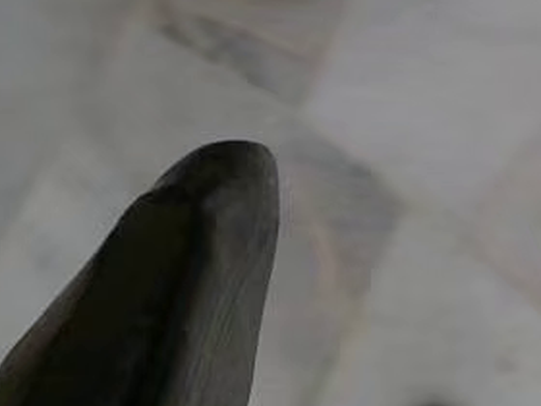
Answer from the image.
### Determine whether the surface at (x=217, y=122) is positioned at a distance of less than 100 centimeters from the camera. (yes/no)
yes

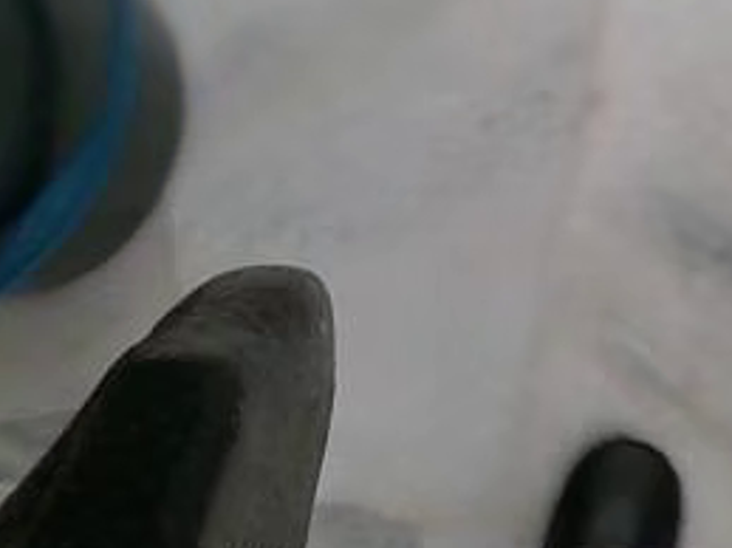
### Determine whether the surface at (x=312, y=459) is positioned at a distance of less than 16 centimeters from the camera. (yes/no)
yes

